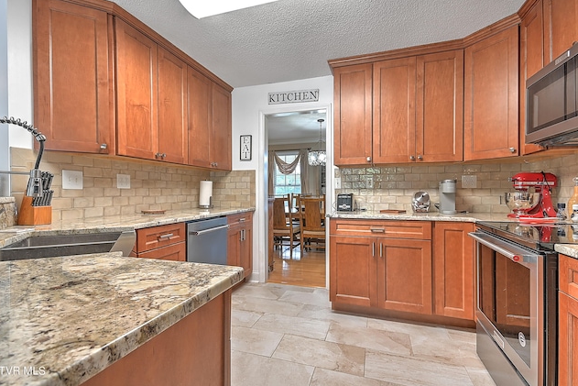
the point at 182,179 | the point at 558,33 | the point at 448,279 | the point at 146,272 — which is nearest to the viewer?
the point at 146,272

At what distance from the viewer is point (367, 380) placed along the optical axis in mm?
1633

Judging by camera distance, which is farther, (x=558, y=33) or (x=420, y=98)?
(x=420, y=98)

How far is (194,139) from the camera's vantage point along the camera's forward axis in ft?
9.40

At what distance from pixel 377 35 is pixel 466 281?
2.07 m

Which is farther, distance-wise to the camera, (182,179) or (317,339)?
(182,179)

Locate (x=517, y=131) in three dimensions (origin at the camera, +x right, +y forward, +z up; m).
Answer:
(1.73, 2.16, 0.46)

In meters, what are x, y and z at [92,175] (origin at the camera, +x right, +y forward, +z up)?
(-1.51, 2.21, 0.13)

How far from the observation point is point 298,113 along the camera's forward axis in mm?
3369

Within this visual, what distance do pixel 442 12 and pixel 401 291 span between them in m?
2.12

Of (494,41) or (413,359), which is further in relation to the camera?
(494,41)

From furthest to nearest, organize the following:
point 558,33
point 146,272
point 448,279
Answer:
point 448,279
point 558,33
point 146,272

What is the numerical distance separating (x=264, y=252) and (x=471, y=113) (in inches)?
98.9

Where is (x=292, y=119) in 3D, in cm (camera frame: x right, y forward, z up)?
(7, 538, 137)

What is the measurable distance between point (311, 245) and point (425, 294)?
9.38 ft

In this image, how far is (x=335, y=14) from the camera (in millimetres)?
2055

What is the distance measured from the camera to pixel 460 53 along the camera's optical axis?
2454 millimetres

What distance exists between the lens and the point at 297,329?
222cm

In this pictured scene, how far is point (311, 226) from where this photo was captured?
4666 millimetres

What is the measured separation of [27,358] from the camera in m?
0.34

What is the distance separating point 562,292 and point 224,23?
250 centimetres

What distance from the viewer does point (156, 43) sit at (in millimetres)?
2357

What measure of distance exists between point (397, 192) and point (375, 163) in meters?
0.46
